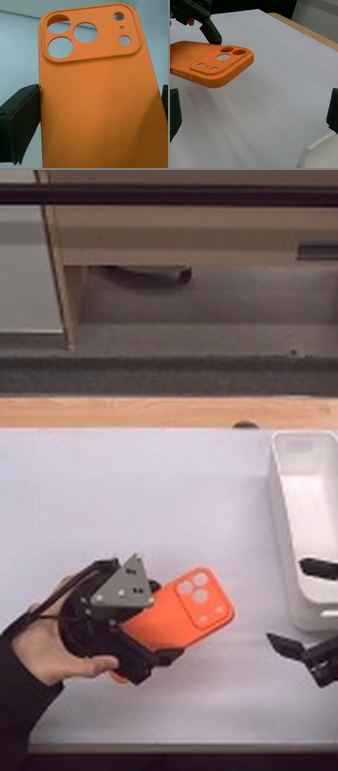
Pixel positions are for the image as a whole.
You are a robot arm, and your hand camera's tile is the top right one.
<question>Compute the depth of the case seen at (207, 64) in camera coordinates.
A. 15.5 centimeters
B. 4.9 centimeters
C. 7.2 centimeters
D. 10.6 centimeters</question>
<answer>A</answer>
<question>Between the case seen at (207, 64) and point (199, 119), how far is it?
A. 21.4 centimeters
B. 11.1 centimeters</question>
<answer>B</answer>
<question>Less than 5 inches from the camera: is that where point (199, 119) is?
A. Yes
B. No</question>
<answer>B</answer>
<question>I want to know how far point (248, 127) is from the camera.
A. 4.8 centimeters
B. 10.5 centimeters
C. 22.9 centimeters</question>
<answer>C</answer>
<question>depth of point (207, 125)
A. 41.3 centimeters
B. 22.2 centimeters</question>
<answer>B</answer>
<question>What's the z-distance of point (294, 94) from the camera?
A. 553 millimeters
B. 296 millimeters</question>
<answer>B</answer>
